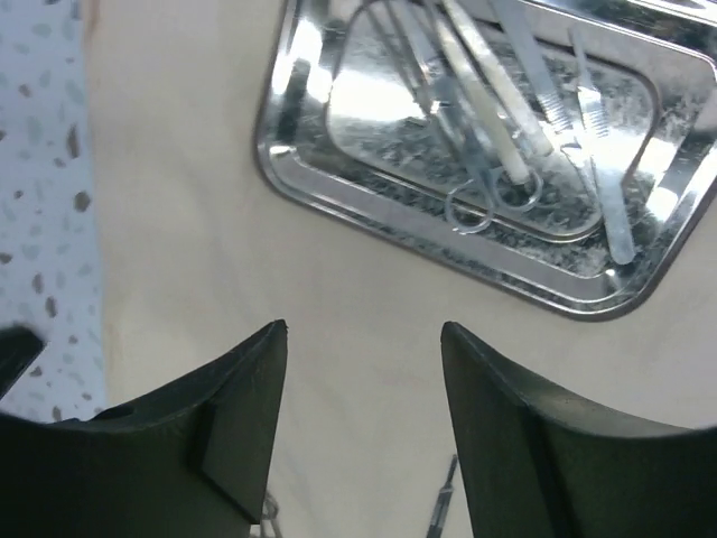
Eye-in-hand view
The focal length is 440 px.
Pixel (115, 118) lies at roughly 12 in from the camera.
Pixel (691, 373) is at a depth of 10 in.
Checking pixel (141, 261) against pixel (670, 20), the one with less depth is pixel (670, 20).
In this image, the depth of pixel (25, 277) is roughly 15 in.
